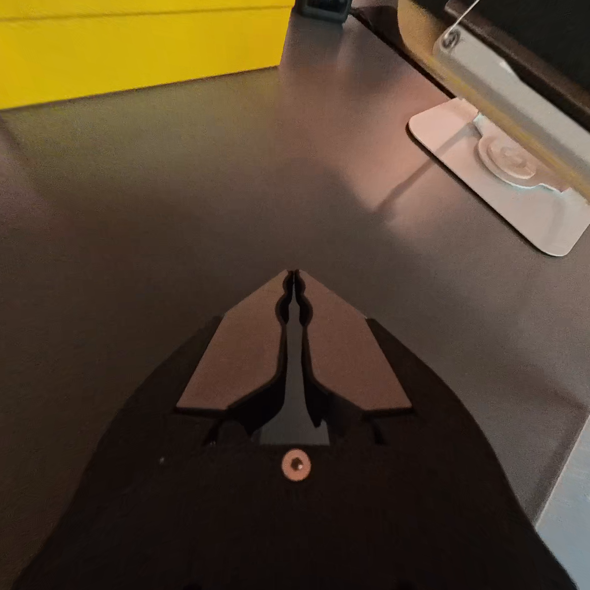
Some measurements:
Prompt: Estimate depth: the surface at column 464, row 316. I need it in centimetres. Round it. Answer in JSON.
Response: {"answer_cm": 20}

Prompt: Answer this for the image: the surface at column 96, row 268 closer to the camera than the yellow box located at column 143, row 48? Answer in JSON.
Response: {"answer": true}

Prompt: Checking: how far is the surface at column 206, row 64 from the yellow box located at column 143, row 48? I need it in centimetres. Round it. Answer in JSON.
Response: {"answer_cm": 6}

